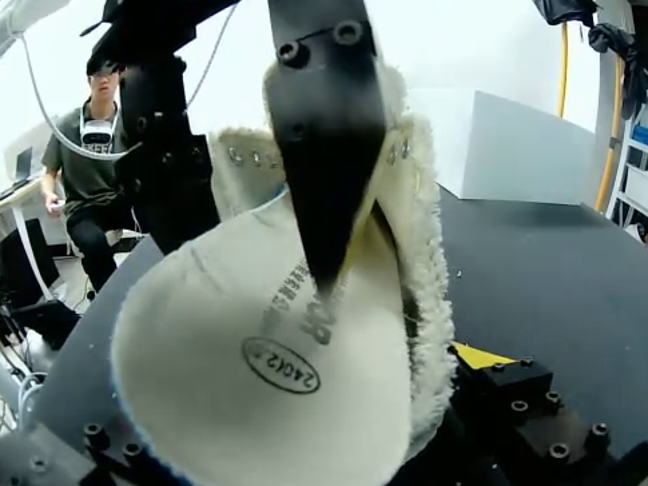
[request] What distance separates the spot at pixel (487,183) from the camera? A rough figure will do.
[reply] Close to 0.32 m.
[request] Tell me the distance from the viewpoint to the spot at pixel (441,325). A rough figure will do.
[reply] The spot at pixel (441,325) sits about 0.08 m away.
[request] How far back from the lens is the spot at pixel (495,239)? A rough figure will do.
[reply] Maybe 0.23 m.
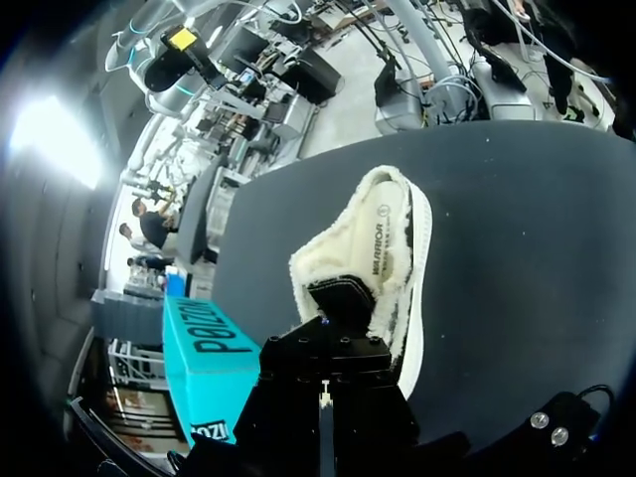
[request] What distance separates the spot at pixel (466,347) from the camera? A rough figure will do.
[reply] Close to 0.14 m.
[request] Tell me the distance from the viewpoint to the spot at pixel (289,252). A rough figure will do.
[reply] The spot at pixel (289,252) sits about 0.35 m away.
[request] How far back from the lens is the spot at pixel (267,266)? A rough figure will do.
[reply] Maybe 0.39 m.
